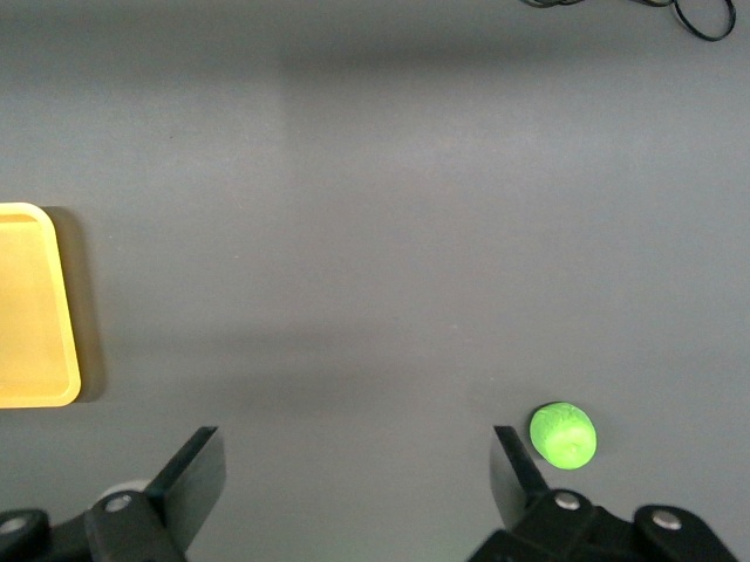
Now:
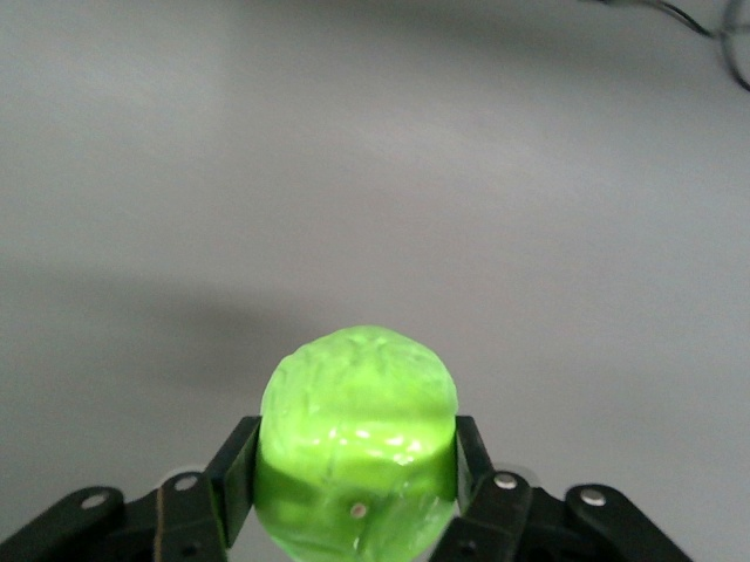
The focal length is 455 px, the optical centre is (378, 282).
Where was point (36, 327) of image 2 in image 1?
[186, 354]
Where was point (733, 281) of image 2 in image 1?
[736, 202]
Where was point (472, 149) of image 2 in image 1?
[484, 146]
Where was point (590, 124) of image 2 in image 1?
[577, 102]
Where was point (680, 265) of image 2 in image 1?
[684, 199]
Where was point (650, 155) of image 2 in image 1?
[636, 114]
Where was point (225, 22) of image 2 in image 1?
[276, 98]
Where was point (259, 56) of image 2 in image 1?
[306, 117]
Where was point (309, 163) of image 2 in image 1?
[360, 187]
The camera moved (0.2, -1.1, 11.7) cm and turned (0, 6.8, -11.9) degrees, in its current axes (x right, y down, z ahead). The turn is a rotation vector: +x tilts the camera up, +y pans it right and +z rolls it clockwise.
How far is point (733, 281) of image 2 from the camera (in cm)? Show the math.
In image 1: (736, 202)
Lens distortion: small
With the camera's turn undone = (736, 202) rotated by (0, -6.8, 11.9) degrees = (664, 273)
Parallax in x = 664 - 733 = -69 px
Pixels from centre = 664 - 378 = 286 px
Depth = (focal length × move right - pixels from centre × move ahead) / parallax = (455 × 0.2 - 286 × 11.7) / (-69) = (91 - 3346.2) / (-69) = -3255.2 / (-69) = 47.2 cm
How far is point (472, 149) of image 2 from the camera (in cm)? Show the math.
In image 1: (484, 146)
Lens distortion: small
With the camera's turn undone = (484, 146) rotated by (0, -6.8, 11.9) degrees = (454, 168)
Parallax in y = 168 - 149 = 19 px
Pixels from centre = 168 - 282 = -114 px
Depth = (focal length × move down - pixels from centre × move ahead) / parallax = (455 × (-1.1) - (-114) × 11.7) / 19 = (-500.5 - (-1333.8)) / 19 = 833.3 / 19 = 43.9 cm
